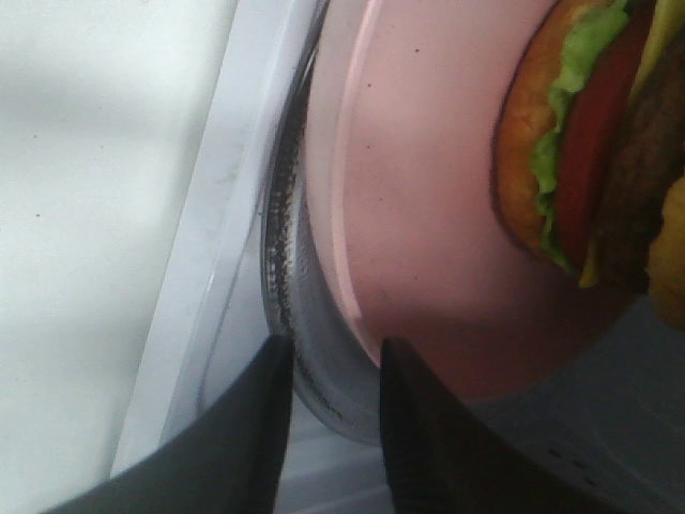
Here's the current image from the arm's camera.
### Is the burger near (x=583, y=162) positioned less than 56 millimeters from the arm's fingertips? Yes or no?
No.

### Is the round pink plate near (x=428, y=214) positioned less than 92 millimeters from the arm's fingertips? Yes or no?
Yes.

